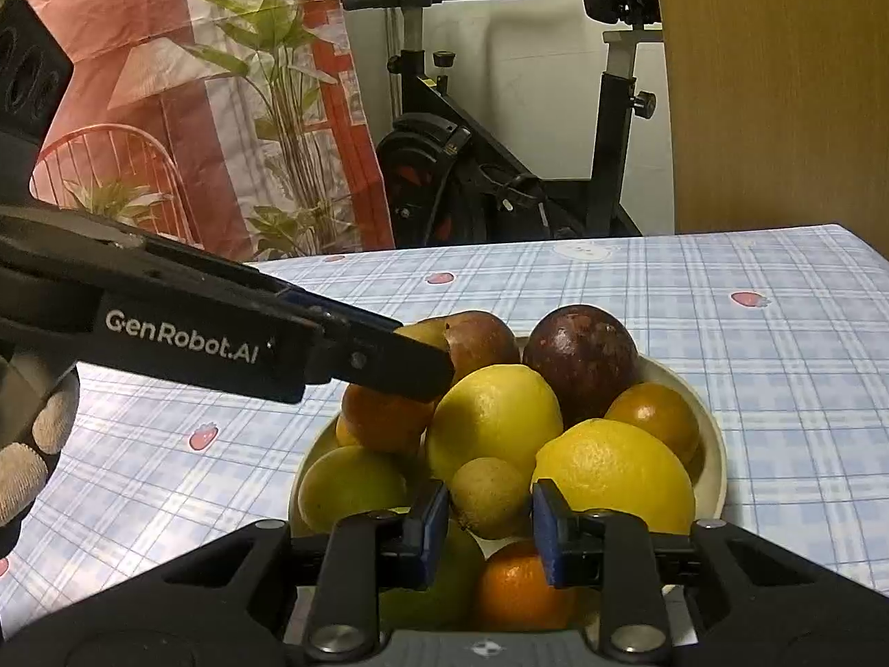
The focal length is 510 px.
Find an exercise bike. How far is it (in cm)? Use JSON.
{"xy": [454, 185], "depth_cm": 124.1}
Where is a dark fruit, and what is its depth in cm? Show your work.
Pixel: (587, 356)
Edge pixels: (552, 312), (612, 402)
Size in the image = sqrt((612 - 552)^2 + (402 - 312)^2) = 108 px
Actual size: about 5.3 cm
Distance from the camera = focal length * actual size / size in the image = 510 * 5.3 / 108 = 25.0 cm
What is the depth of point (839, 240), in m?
0.423
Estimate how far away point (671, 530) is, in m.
0.157
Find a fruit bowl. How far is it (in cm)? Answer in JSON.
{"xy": [705, 468], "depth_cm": 20.1}
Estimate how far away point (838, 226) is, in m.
0.454
